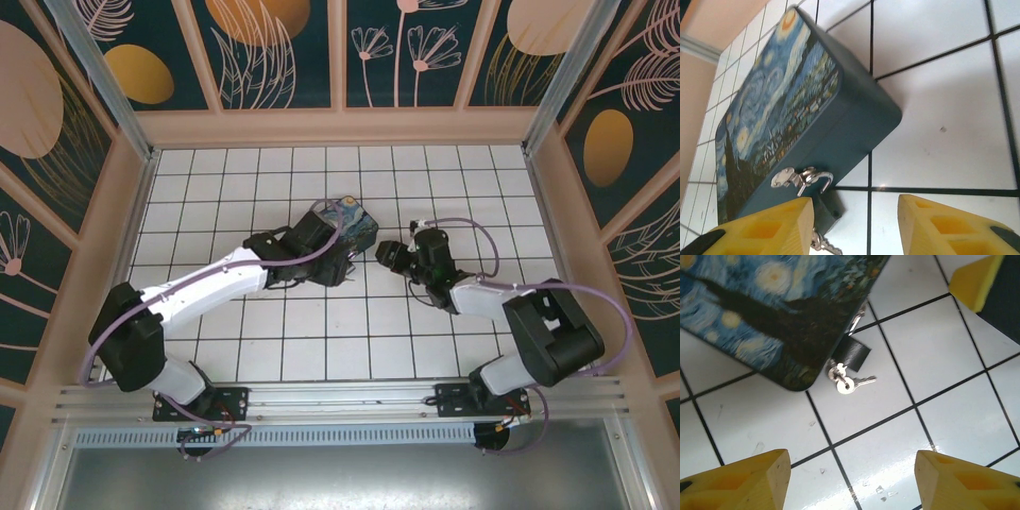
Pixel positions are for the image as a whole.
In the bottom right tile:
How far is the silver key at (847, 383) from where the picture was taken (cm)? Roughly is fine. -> 22
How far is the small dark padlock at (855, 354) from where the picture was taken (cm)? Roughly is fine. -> 22
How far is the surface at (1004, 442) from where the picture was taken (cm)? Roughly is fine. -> 24
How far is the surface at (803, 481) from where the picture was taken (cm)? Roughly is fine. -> 21
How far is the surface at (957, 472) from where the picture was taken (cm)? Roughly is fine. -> 7
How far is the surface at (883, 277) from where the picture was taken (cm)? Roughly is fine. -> 23
